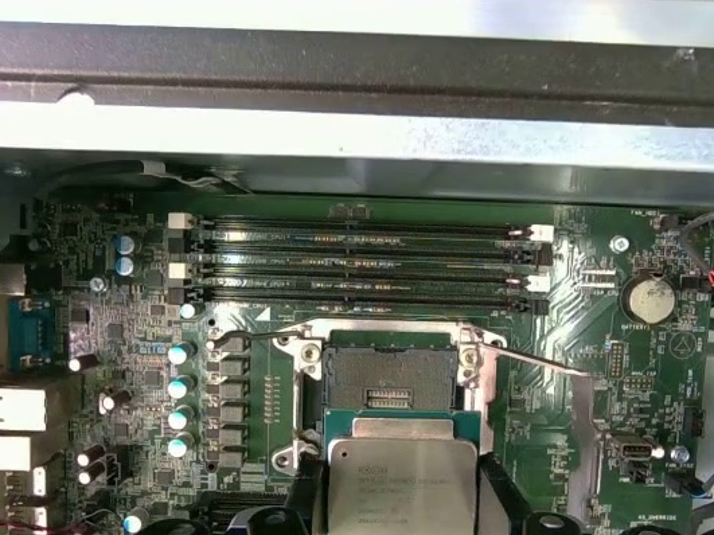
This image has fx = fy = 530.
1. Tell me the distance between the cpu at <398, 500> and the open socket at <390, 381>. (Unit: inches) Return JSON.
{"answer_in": 3.5}
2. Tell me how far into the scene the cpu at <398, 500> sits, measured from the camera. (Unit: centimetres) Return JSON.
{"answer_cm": 14.7}
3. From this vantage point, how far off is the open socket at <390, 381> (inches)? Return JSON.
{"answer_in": 9.2}
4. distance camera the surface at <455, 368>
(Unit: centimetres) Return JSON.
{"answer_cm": 23.2}
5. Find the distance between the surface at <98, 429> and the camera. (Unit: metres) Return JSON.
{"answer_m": 0.242}
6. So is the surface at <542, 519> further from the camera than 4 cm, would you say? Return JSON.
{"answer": true}
